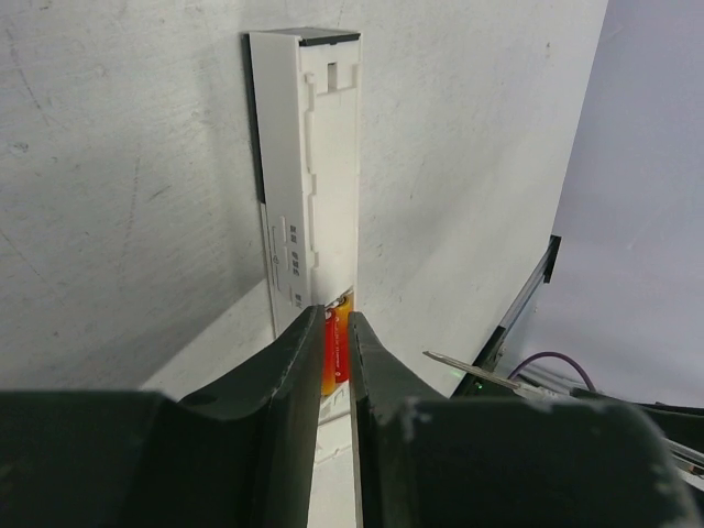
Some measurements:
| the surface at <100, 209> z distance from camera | 10.5 centimetres |
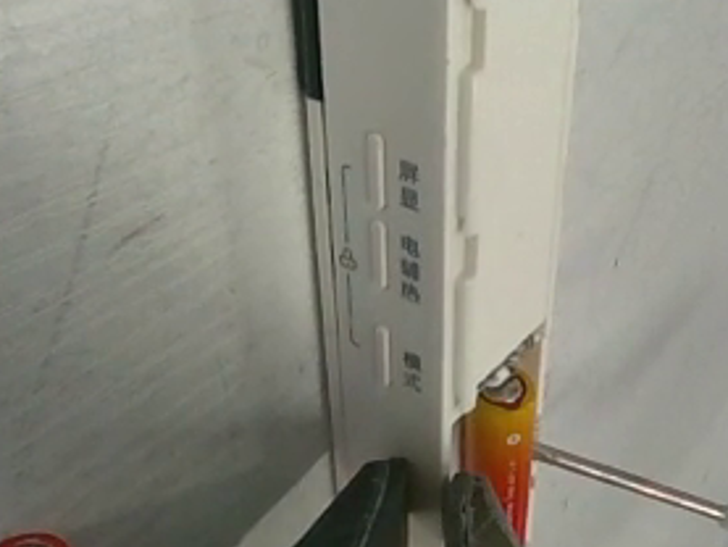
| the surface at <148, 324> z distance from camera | 11.7 centimetres |
